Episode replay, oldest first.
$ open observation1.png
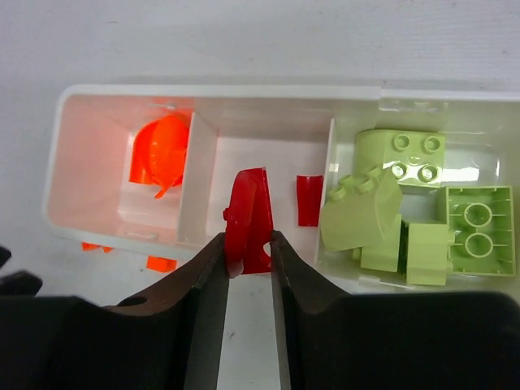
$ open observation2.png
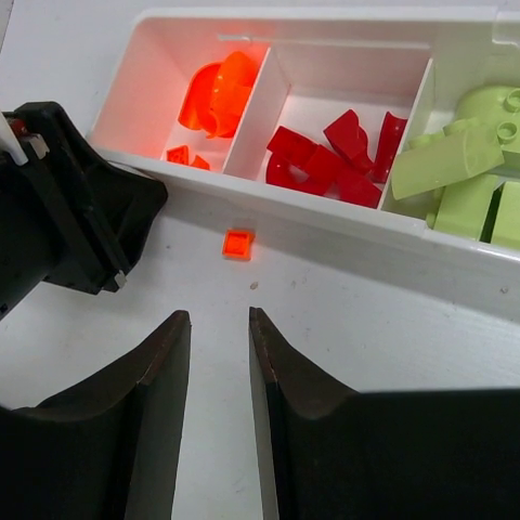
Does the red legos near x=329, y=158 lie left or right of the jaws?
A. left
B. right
B.

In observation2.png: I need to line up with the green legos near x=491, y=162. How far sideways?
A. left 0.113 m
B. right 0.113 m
B.

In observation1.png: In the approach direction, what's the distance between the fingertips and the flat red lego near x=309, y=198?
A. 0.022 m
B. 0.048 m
B.

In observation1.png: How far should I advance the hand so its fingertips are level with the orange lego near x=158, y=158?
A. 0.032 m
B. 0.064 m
B.

